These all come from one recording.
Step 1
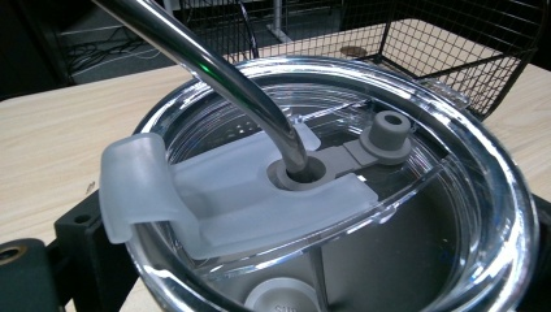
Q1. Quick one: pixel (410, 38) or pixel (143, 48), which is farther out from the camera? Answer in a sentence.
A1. Out of pixel (143, 48) and pixel (410, 38), the one further from the camera is pixel (143, 48).

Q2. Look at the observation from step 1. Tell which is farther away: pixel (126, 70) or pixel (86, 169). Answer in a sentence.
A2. Looking at pixel (126, 70) and pixel (86, 169), the one further back is pixel (126, 70).

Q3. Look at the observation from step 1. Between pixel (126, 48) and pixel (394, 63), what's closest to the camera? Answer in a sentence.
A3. In the depth comparison of pixel (126, 48) and pixel (394, 63), the closer one is pixel (394, 63).

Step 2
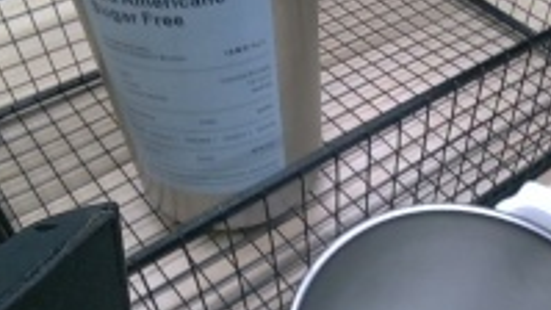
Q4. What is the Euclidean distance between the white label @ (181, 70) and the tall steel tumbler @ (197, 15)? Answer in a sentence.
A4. The white label @ (181, 70) and the tall steel tumbler @ (197, 15) sit about 2.3cm from each other.

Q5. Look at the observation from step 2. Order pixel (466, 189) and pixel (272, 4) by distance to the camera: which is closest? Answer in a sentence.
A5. From the camera's viewpoint, the closer of pixel (466, 189) and pixel (272, 4) is pixel (272, 4).

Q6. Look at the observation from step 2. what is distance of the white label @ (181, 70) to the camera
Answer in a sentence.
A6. From the lens, the white label @ (181, 70) is about 20.8cm away.

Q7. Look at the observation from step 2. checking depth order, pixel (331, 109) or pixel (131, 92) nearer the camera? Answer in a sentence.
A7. Of pixel (331, 109) and pixel (131, 92), nearest the camera position is pixel (131, 92).

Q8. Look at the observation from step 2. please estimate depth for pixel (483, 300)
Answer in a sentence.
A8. From where the picture was taken, pixel (483, 300) is about 18.3cm away.

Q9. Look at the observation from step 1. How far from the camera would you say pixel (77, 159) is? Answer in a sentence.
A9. The z-distance from the camera to pixel (77, 159) is 30.5cm.

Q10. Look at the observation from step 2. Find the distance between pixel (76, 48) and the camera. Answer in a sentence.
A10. In camera coordinates, pixel (76, 48) has a depth of 39.5cm.

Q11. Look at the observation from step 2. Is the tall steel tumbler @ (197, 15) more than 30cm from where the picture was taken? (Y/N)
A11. N

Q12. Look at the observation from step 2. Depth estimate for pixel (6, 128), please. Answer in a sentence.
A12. Pixel (6, 128) appears at a camera distance of 34.6cm.

